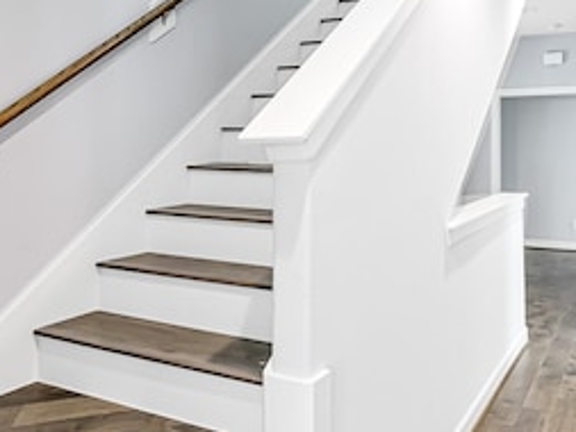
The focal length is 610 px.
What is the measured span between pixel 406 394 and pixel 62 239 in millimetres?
1208

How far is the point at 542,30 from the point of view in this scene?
19.3 feet

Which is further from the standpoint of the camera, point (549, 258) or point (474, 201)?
point (549, 258)

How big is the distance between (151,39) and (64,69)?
44 centimetres

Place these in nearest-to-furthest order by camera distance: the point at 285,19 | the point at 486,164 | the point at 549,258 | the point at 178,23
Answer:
the point at 178,23
the point at 285,19
the point at 486,164
the point at 549,258

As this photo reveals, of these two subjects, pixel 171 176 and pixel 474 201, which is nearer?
pixel 171 176

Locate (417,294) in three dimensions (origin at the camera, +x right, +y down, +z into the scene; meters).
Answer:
(0.44, 0.25, 2.03)

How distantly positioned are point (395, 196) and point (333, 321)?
50cm

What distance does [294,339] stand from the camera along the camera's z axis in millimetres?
1395

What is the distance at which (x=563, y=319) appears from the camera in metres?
4.44

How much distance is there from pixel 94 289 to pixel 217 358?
0.68m

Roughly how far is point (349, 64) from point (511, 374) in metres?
2.51

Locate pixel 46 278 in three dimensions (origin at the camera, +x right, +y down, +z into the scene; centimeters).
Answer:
(-73, 18, 204)

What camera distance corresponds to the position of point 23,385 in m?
2.00

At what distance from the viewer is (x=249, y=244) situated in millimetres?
2078

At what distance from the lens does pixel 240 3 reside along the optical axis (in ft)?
9.17

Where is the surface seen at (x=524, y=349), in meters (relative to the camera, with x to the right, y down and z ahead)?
(1.49, 0.81, 3.77)

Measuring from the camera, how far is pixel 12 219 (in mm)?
1953

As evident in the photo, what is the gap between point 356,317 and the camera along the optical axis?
5.25ft

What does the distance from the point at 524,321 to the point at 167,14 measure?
3.01 meters

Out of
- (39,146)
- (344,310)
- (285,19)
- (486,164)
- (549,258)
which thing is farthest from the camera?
(549,258)

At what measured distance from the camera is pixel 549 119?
7.27 metres

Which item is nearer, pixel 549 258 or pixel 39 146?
pixel 39 146
